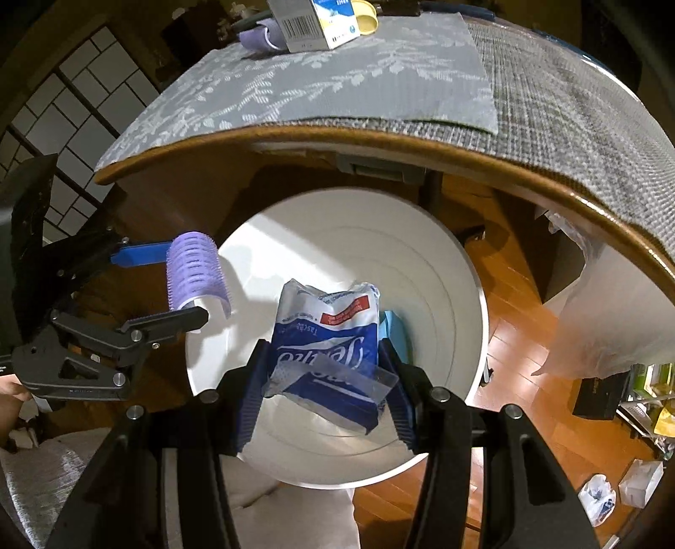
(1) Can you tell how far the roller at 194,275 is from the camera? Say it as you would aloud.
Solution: Six inches
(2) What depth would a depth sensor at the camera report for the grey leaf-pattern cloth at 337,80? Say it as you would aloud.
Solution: Four inches
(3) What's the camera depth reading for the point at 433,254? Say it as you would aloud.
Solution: Nine inches
